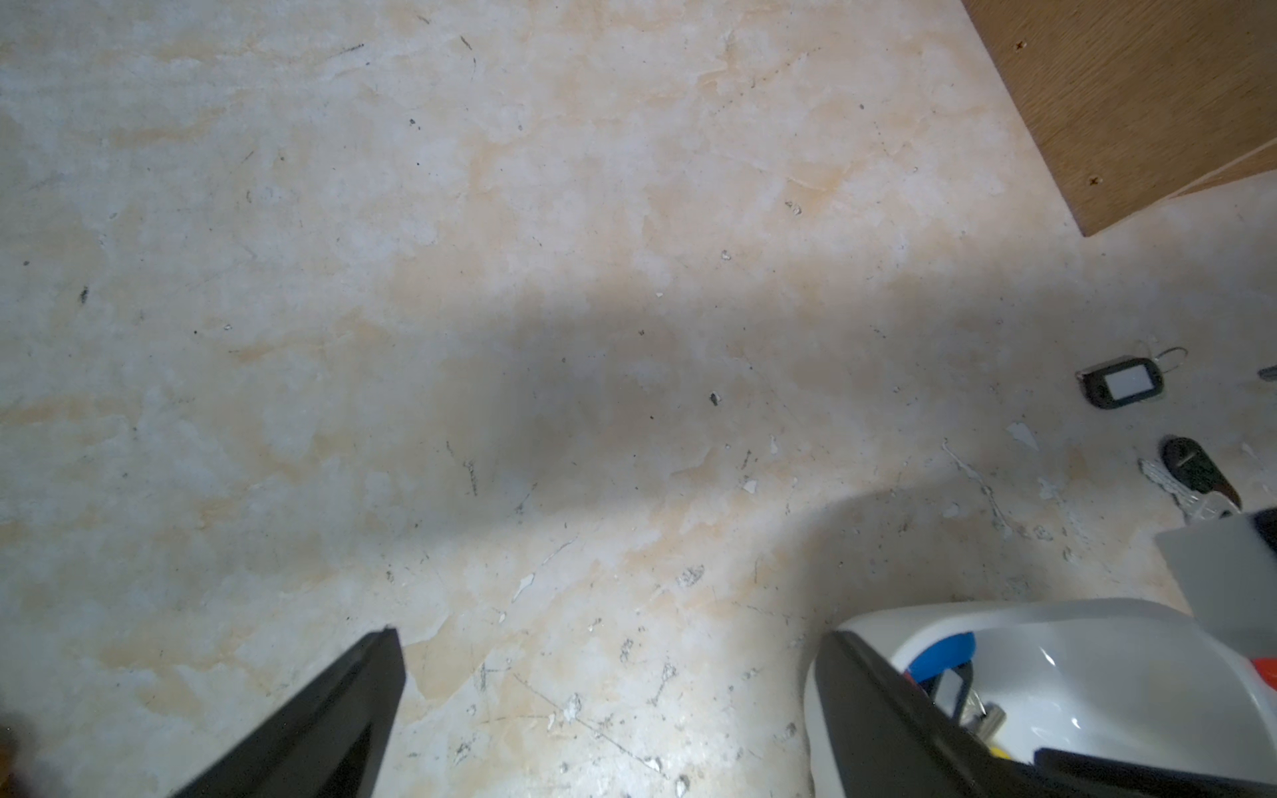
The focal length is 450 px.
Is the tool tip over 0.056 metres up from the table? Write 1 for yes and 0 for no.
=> 1
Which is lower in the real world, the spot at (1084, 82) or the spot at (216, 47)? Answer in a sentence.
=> The spot at (216, 47) is lower.
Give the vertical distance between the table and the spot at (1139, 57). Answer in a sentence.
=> It's 0.054 metres up.
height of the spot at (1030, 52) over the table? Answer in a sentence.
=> It's 0.019 metres up.
